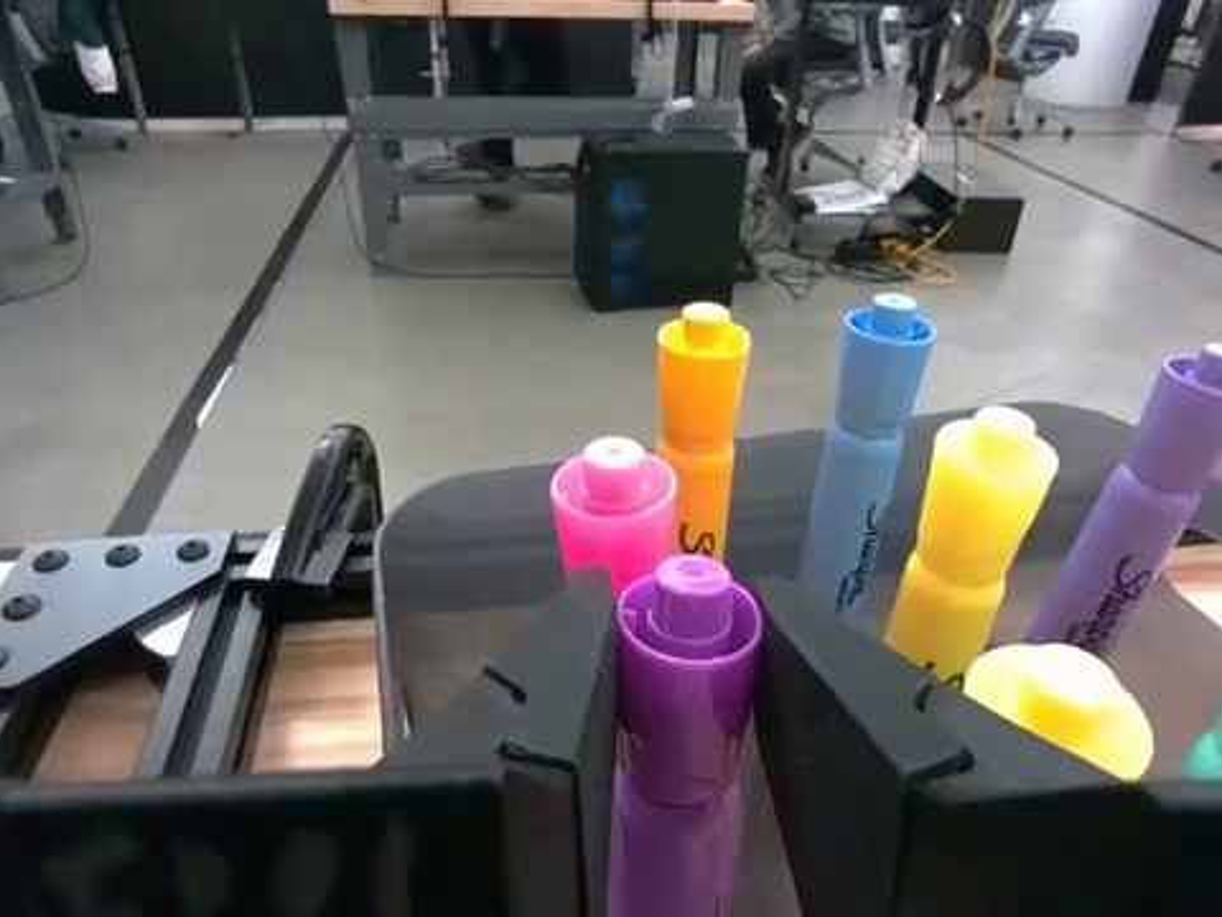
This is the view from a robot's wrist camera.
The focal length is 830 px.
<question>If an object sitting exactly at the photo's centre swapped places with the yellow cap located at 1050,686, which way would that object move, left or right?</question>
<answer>Right</answer>
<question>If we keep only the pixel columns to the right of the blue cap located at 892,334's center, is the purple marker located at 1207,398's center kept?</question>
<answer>Yes</answer>
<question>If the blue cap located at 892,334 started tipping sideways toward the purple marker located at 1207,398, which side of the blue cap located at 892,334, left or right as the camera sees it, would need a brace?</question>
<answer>Right</answer>
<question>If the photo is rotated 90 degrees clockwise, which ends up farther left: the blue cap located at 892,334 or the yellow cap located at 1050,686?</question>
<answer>The yellow cap</answer>
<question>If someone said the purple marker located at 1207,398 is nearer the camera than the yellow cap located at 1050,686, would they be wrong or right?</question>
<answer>Wrong</answer>
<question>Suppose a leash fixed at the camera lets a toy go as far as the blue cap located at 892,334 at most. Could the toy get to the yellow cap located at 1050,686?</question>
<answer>Yes</answer>
